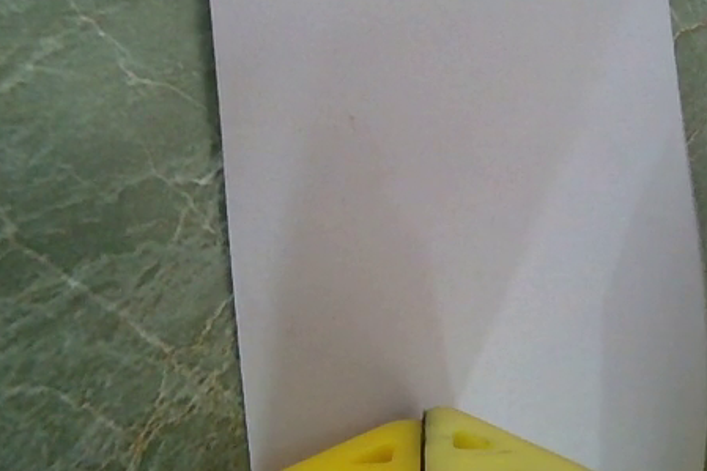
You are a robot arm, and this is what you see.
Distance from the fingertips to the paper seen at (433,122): 0.050 meters.
